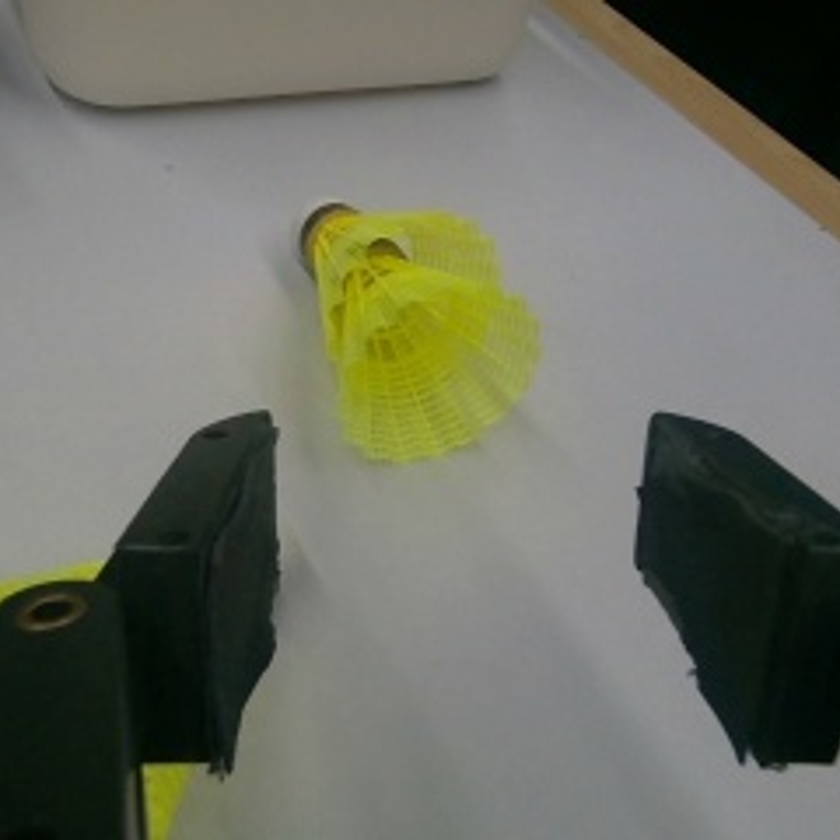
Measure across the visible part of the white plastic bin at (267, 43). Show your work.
True span ~ 22.5 cm
Edges: (33, 54), (509, 54)
Span in the image = 509 - 33 = 476 px
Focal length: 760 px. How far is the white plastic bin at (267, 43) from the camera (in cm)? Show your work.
Depth = focal length * true span / span in the image = 760 * 22.5 / 476 = 35.9 cm
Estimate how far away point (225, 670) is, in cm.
7.5
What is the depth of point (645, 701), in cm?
20.8
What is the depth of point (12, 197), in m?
0.283
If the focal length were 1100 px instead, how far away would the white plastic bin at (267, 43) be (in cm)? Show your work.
Depth = focal length * true span / span in the image = 1100 * 22.5 / 476 = 52.0 cm
